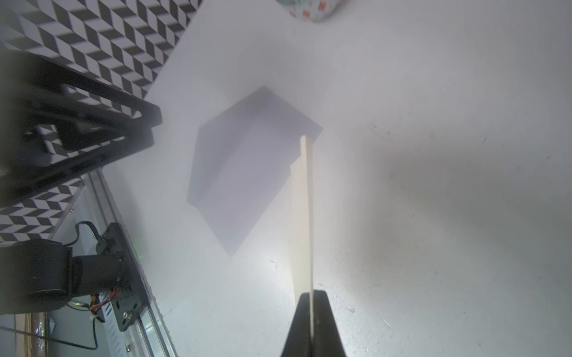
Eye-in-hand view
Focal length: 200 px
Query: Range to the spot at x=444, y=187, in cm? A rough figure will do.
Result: 20 cm
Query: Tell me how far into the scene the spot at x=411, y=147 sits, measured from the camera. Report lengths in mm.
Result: 216 mm
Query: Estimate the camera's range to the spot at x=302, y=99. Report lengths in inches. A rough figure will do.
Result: 11 in
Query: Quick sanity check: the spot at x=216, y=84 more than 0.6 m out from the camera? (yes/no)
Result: no
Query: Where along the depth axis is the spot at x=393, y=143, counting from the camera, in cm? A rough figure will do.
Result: 22 cm
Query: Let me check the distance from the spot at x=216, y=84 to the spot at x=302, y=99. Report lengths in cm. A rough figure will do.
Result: 18 cm
